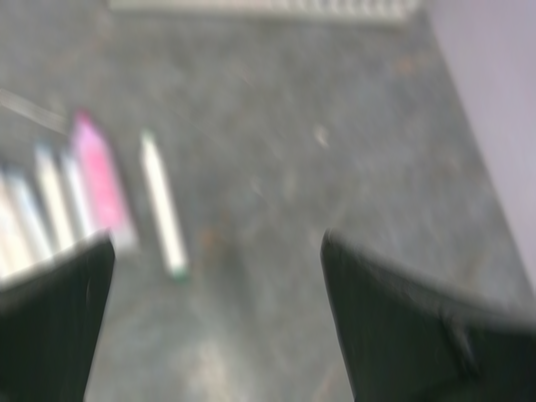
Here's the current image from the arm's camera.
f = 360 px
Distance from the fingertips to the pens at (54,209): 143 mm.
